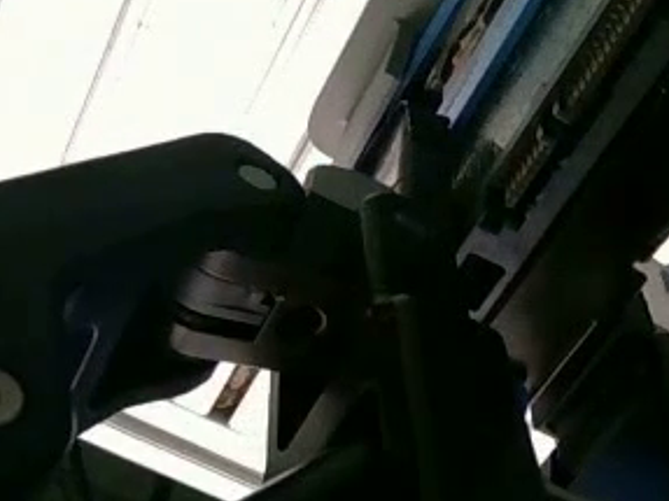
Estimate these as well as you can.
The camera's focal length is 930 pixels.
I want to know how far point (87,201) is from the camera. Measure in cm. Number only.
9.7
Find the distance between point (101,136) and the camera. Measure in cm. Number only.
29.7
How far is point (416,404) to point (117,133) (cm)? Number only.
23.0
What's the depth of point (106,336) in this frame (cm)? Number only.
9.7
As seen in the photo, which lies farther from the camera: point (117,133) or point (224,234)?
point (117,133)
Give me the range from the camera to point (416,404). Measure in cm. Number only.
8.3
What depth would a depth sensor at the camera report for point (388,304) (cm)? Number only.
9.7
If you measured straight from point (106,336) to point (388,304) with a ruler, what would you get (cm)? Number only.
2.9
